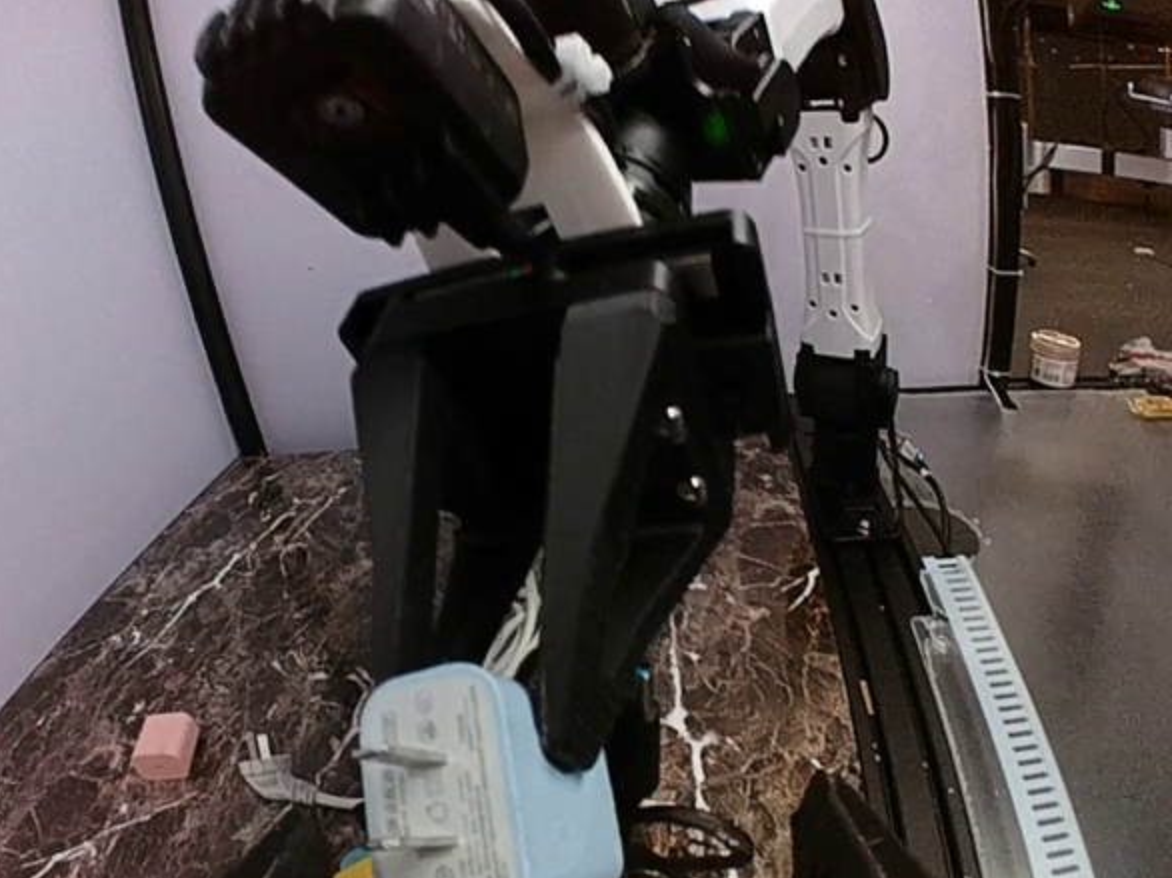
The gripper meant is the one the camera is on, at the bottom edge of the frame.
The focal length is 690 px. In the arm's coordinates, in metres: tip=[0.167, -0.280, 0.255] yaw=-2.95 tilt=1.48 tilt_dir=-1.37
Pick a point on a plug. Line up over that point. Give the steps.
Plug: at (489, 839)
Spot straight below the gripper: (532, 844)
Offset right in the picture ≈ -0.005 m
Offset up in the picture ≈ -0.001 m
Picture right, in the arm's axes = (cos(yaw), sin(yaw)) = (cos(-2.95), sin(-2.95)) = (-0.982, -0.190)
Picture up, in the arm's axes = (-sin(yaw), cos(yaw)) = (0.190, -0.982)
Move = offset right * picture right + offset up * picture up = -0.005 * (-0.982, -0.190) + (-0.001) * (0.190, -0.982) = (0.005, 0.002) m
New position = tip + move = (0.167, -0.280) + (0.005, 0.002) = (0.172, -0.278) m
Distance to move = sqrt(0.005^2 + 0.002^2) = 0.005 m
Already lined up (within 0.02 m)? 0.005 < 0.02, so yes
